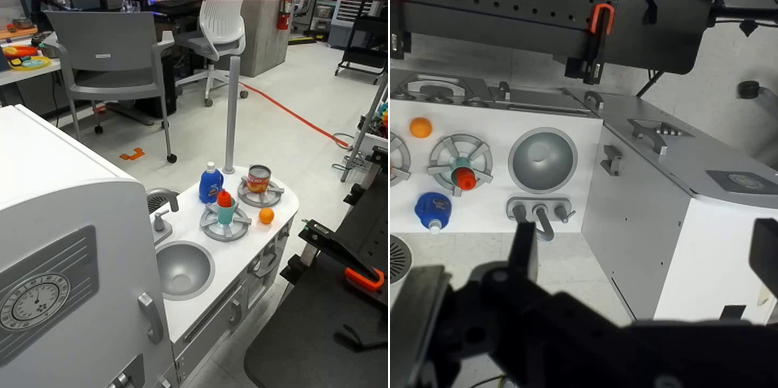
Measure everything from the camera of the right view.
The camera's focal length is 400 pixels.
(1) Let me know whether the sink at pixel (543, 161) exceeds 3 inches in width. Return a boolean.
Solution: true
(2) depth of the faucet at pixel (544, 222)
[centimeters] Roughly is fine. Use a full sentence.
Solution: The faucet at pixel (544, 222) appears at a camera distance of 89 centimeters.
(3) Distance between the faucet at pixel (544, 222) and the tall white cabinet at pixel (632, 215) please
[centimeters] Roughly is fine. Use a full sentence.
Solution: A straight line from the faucet at pixel (544, 222) to the tall white cabinet at pixel (632, 215) would be 22 centimeters long.
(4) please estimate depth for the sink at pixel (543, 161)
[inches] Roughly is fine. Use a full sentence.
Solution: The camera is separated from the sink at pixel (543, 161) by 36 inches.
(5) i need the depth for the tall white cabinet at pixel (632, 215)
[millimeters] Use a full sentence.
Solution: Measured from the camera, the tall white cabinet at pixel (632, 215) is 753 millimeters away.
